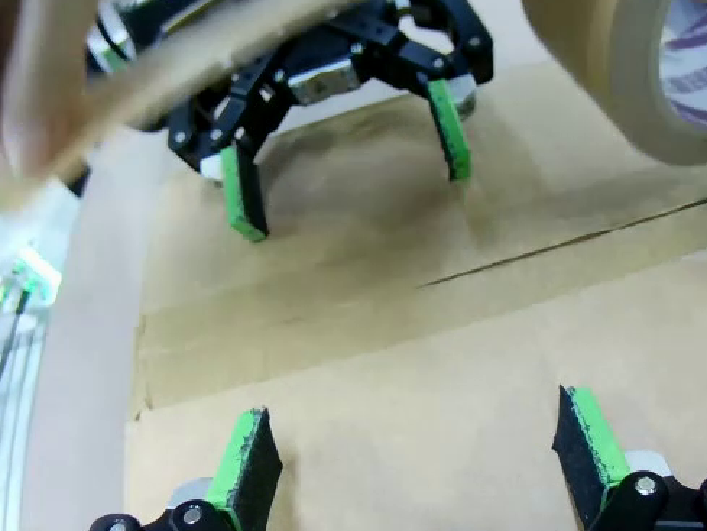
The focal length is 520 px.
Tell me the distance between the camera and the spot at pixel (75,456). (in cm) Return JSON.
=> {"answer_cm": 31.5}
Tell me the distance between the camera and the spot at pixel (252,483). (in cm) Return JSON.
=> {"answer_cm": 11.8}
What's the additional depth of the spot at pixel (13,528) compared with the spot at pixel (165,468) in cm? Return JSON.
=> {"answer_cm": 27.2}
Along the viewing direction, how far away is the spot at pixel (324,334) in cm? Return JSON.
=> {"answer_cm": 18.9}
Pick the farther one: the spot at pixel (234,476) or the spot at pixel (295,365). Return JSON.
=> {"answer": "spot at pixel (295,365)"}
distance the spot at pixel (165,468) and the spot at pixel (324,334)
(in cm) Return JSON.
=> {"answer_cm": 7.6}
